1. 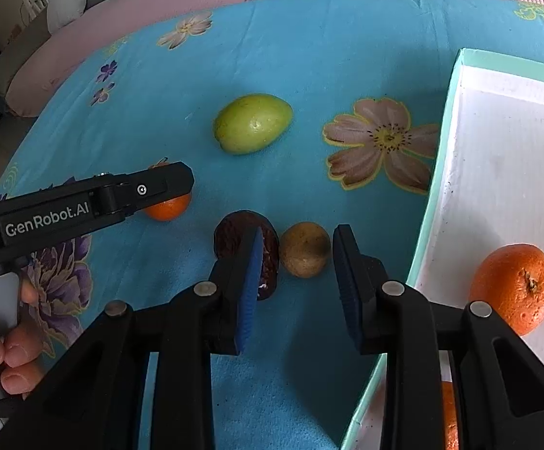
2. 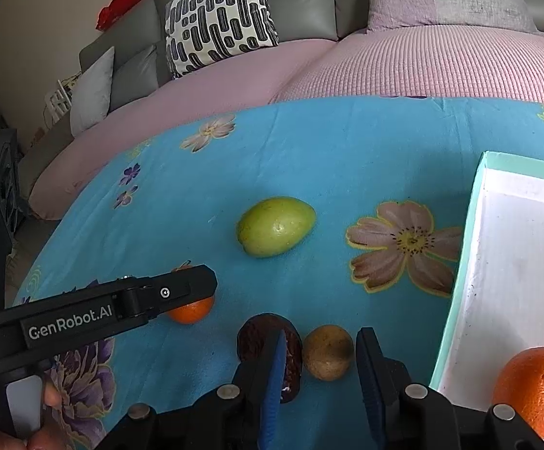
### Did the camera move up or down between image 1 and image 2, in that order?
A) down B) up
B

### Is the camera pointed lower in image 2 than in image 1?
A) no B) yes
A

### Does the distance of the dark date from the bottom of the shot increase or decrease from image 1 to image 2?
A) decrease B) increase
A

